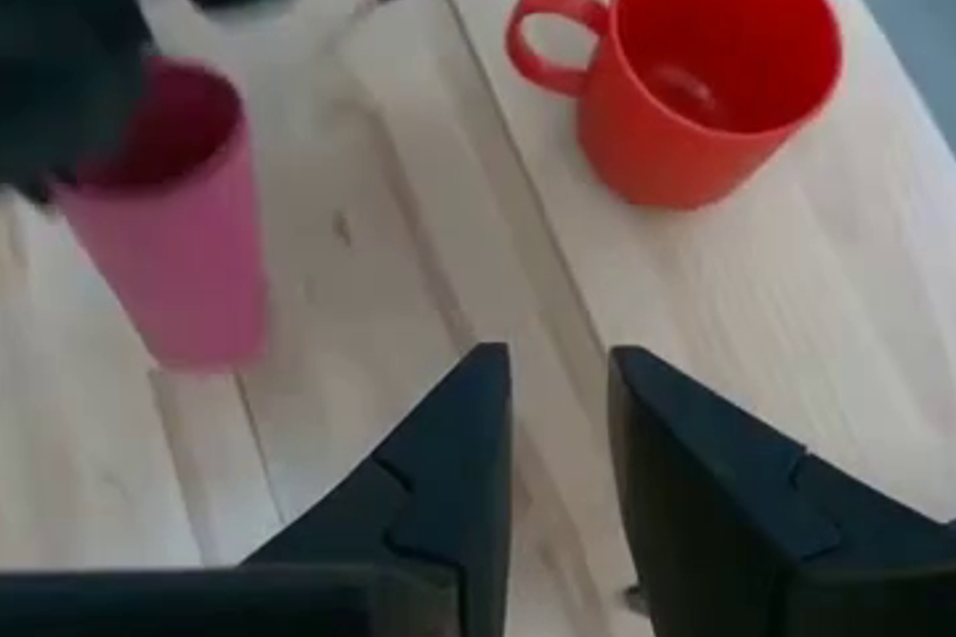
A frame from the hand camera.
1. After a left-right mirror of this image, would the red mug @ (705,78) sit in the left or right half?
left
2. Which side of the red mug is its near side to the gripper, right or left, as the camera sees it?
left
